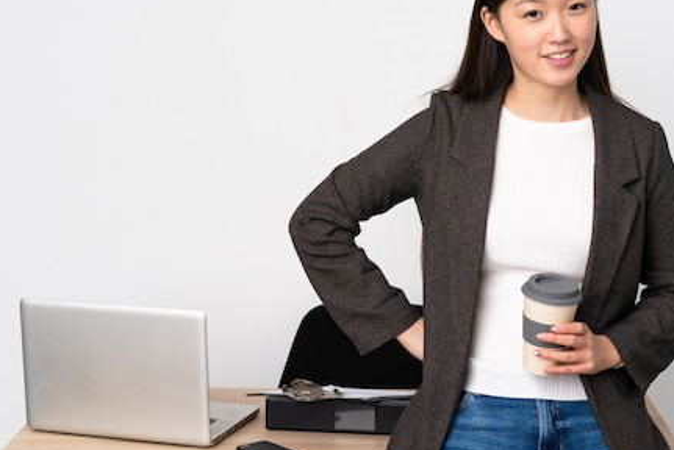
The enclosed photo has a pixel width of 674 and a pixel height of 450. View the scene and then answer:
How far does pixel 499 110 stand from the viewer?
235 centimetres

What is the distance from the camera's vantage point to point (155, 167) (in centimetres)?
379

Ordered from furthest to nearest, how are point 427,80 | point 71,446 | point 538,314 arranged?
point 427,80 > point 71,446 > point 538,314

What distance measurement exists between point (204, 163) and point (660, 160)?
1.76 meters

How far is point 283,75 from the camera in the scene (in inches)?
147

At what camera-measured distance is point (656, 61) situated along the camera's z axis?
3.72m

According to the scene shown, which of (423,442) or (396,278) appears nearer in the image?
(423,442)

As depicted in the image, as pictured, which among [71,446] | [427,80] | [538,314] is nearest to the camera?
[538,314]

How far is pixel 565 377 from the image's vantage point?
2249mm

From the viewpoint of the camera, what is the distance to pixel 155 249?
150 inches

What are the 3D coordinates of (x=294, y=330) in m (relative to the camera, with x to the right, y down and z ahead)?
(-0.13, 0.32, 3.85)

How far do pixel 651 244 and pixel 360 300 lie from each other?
56 cm

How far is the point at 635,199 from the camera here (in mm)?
2282

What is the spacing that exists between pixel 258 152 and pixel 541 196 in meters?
1.62

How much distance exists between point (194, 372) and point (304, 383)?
338 millimetres

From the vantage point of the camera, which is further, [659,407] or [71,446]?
[659,407]

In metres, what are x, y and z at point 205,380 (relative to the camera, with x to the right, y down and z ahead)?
(-0.26, 0.30, 2.46)

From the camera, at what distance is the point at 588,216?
7.46 ft

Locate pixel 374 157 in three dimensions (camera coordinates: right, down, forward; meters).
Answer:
(0.07, -0.13, 2.39)

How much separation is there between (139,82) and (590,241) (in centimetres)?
188

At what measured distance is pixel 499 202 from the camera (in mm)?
2286

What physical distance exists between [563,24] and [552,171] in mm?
268

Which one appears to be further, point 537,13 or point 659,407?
point 659,407
